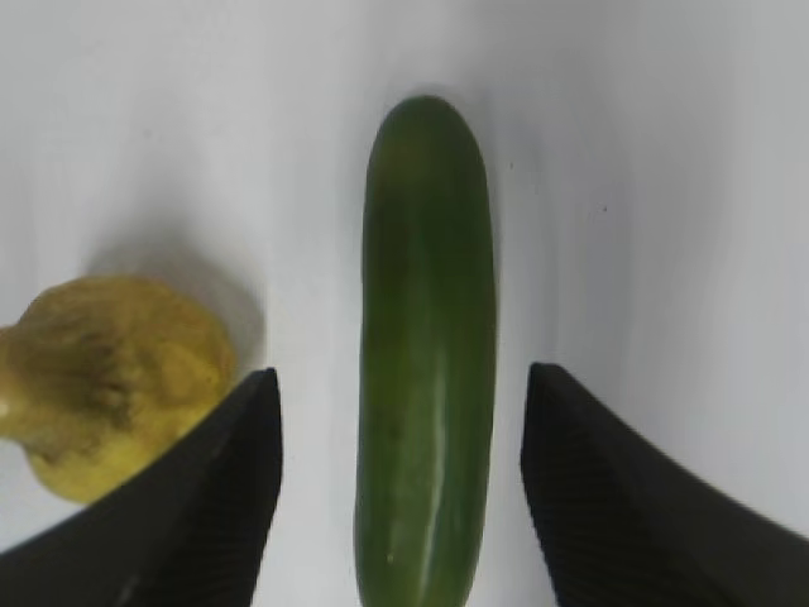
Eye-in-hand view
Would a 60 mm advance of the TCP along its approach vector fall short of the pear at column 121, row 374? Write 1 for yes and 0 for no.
0
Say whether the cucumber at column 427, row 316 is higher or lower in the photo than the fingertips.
higher
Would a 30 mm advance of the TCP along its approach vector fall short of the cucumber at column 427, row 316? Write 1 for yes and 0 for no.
1
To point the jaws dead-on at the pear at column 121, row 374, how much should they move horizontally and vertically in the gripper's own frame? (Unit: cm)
7.6 cm left; 2.2 cm down
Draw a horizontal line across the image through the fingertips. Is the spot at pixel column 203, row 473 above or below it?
below
